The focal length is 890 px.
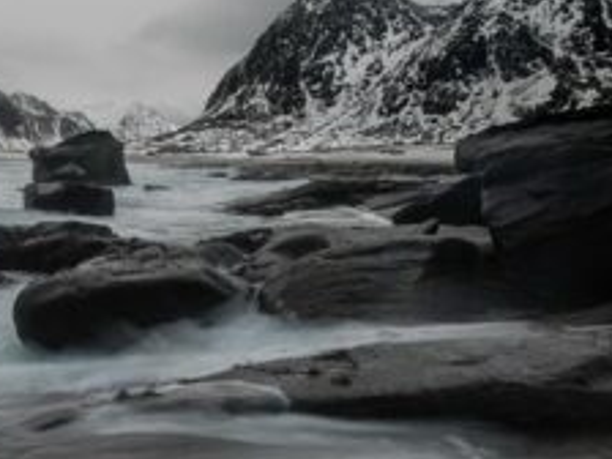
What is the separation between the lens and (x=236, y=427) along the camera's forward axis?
19.4 feet

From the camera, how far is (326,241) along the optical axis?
13.9 meters

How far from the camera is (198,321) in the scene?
993 cm

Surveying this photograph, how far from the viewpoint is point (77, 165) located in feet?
131

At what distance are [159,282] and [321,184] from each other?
881 inches

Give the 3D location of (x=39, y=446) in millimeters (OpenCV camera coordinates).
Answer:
(-1738, 1419, 5526)

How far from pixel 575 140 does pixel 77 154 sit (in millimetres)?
32445

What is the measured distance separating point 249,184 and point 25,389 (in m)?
39.2

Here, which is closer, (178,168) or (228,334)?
(228,334)

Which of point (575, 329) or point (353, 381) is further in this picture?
point (575, 329)

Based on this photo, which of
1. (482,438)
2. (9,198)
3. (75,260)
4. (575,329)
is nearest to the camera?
(482,438)

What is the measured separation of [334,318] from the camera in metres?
9.71

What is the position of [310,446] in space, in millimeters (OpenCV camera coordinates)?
(28, 1382, 5636)

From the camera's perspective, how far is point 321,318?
9702mm

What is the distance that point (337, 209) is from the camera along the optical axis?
27.0 meters

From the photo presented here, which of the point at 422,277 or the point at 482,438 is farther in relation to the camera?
the point at 422,277

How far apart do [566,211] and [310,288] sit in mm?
2698

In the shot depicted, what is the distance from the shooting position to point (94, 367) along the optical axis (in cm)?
874

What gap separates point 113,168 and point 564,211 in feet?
115

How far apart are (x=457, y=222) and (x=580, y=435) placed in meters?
11.9

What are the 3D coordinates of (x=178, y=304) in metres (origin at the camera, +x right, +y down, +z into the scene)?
(-1.42, 0.83, 9.85)

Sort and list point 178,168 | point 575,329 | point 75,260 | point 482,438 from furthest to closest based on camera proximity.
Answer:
point 178,168
point 75,260
point 575,329
point 482,438

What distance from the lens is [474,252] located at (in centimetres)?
1038
